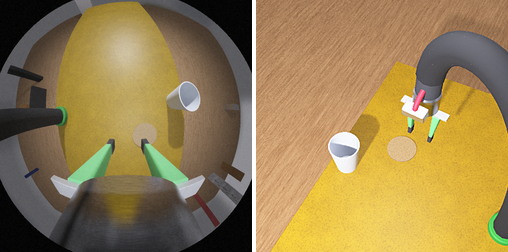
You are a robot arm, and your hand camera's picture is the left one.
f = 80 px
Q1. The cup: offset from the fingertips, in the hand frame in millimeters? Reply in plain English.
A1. 214 mm right, 121 mm up and 111 mm forward in the gripper frame.

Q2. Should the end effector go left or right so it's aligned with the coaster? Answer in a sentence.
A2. That's right.

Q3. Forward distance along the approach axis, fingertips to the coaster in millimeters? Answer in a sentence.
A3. That'd be 151 mm.

